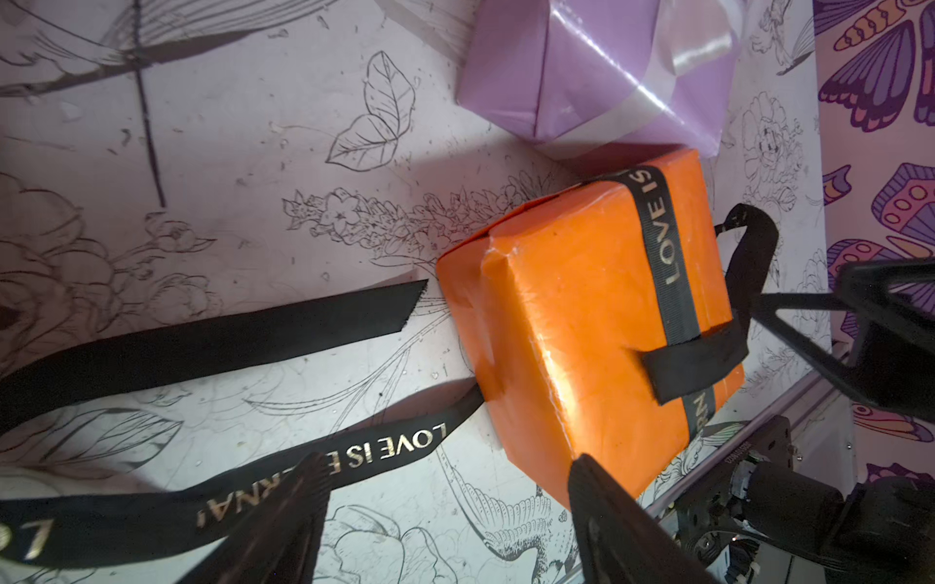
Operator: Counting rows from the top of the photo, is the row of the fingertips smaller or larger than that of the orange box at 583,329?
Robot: The row number is larger for the fingertips.
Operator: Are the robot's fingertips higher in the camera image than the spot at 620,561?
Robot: Yes.
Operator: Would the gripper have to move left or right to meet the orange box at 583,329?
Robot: right
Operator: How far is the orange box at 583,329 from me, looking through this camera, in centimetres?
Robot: Roughly 13.9 centimetres from the viewpoint.
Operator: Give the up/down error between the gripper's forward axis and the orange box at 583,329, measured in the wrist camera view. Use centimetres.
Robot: Move 1.0 centimetres up.
